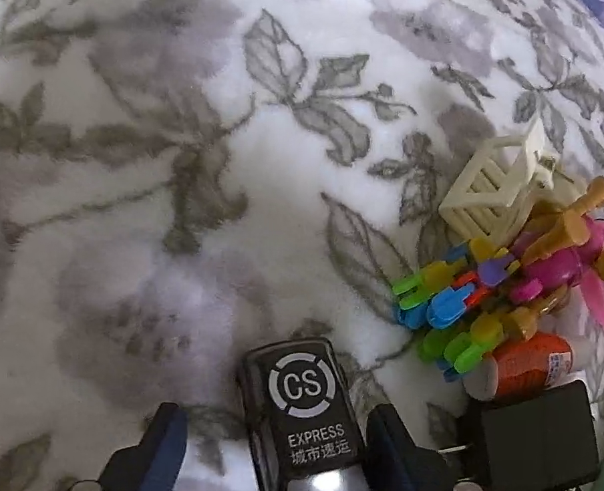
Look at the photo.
Seen from the camera, of the spot at pixel [363, 353] and the spot at pixel [461, 50] the further one is the spot at pixel [461, 50].
The spot at pixel [459, 399] sits deeper in the scene than the spot at pixel [25, 111], by 2 centimetres.
Out of the spot at pixel [370, 467] and the spot at pixel [189, 312], the one further from the camera is the spot at pixel [189, 312].
In this image, the depth of the spot at pixel [176, 109] is roughly 14 centimetres.
